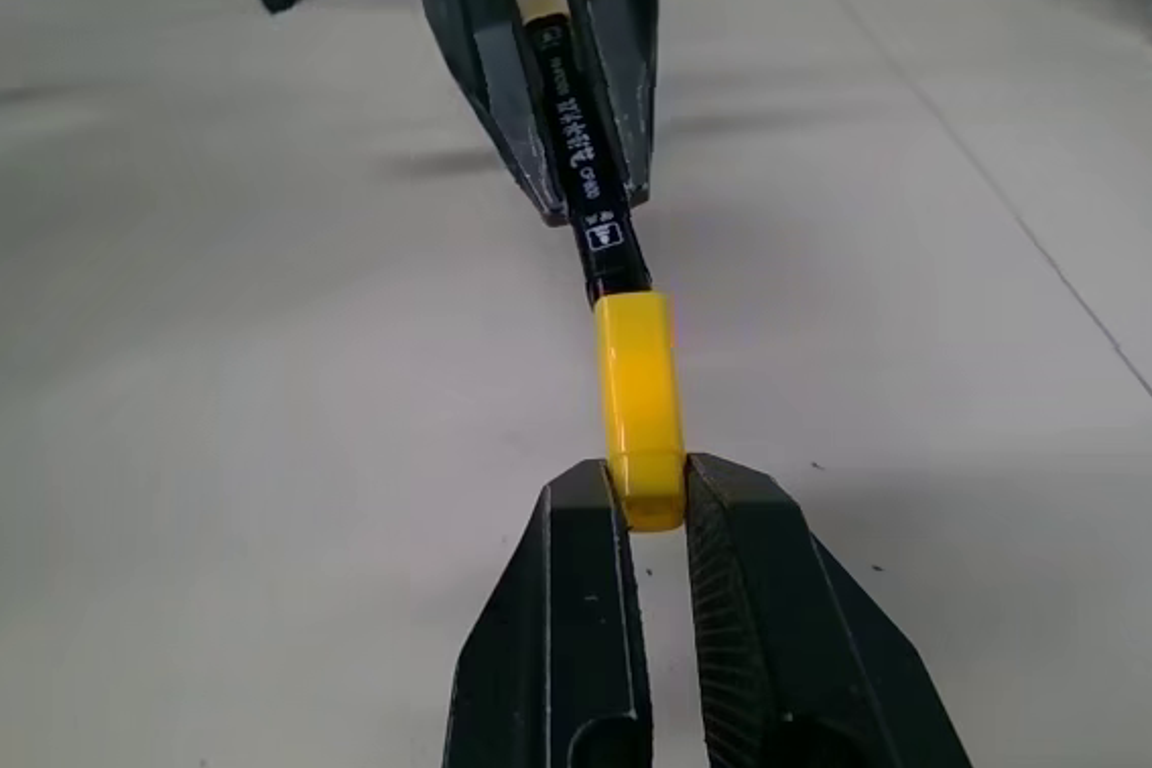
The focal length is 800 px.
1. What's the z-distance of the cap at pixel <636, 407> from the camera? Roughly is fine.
10 centimetres
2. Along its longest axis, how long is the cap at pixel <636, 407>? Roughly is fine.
3 centimetres
